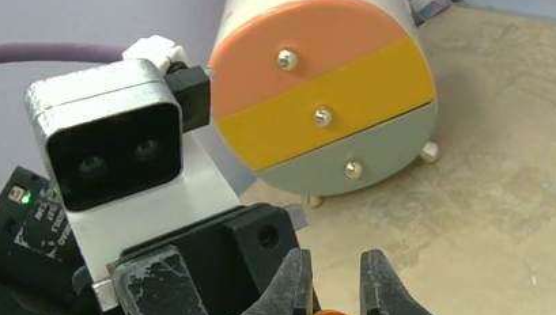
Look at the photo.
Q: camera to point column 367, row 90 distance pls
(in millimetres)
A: It's roughly 594 millimetres from the lens.
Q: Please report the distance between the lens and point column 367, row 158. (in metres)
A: Around 0.65 metres.
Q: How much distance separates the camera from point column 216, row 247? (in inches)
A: 8 inches or so.
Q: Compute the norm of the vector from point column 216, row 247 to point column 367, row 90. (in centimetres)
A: Best guess: 42 centimetres.
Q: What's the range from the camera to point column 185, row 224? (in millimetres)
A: Estimated at 216 millimetres.
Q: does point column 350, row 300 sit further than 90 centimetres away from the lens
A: nope
